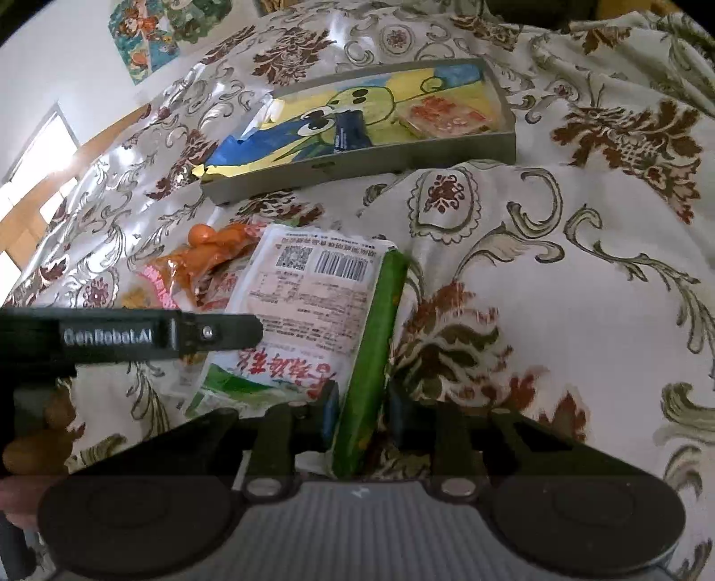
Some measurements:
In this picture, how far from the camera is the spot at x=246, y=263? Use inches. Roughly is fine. Around 10 in.
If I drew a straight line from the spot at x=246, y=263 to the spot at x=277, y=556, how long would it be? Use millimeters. Around 239 mm.
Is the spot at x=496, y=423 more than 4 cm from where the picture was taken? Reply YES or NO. YES.
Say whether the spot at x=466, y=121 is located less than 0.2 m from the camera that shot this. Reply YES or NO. NO.
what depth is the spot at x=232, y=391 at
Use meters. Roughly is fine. Around 0.17 m.
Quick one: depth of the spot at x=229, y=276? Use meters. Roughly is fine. Around 0.24 m.
